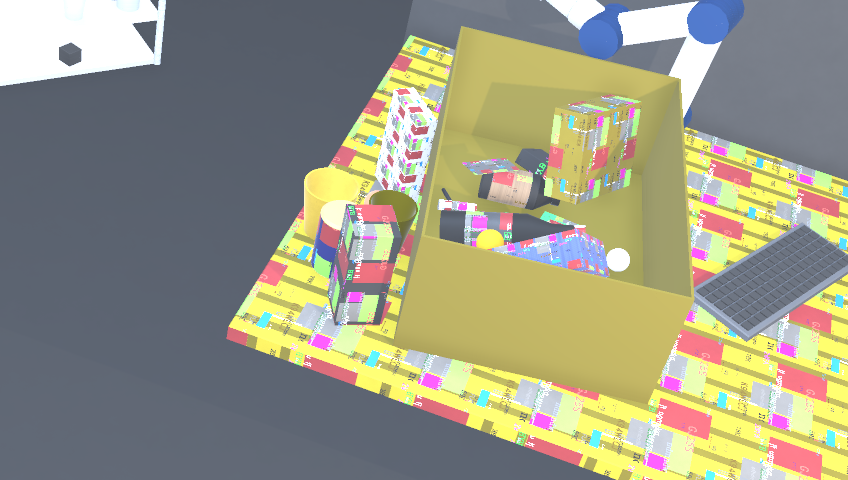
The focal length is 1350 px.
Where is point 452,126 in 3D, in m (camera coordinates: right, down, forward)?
(0.053, -0.211, 2.500)

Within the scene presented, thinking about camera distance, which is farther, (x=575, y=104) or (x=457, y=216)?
(x=575, y=104)

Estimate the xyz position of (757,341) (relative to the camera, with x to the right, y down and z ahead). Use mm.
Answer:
(551, 168, 2224)

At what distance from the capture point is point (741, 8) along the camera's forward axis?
235.5 centimetres

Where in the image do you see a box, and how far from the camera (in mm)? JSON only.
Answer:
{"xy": [363, 264], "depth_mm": 1977}

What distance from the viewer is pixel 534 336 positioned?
199.8cm

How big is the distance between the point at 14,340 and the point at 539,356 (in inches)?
59.41

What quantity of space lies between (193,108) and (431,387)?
2072mm

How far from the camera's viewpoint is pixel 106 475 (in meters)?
2.819

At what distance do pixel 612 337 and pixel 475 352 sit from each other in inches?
8.17

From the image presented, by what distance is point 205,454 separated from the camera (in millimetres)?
2914

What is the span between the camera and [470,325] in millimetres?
1999

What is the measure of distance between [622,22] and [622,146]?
221 millimetres

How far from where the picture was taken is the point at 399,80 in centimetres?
260.3

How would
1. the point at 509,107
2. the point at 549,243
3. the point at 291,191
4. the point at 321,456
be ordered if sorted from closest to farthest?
the point at 549,243
the point at 509,107
the point at 321,456
the point at 291,191

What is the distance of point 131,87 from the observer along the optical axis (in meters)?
3.877

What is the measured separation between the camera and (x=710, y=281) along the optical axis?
2.298 m

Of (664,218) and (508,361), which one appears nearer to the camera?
(508,361)
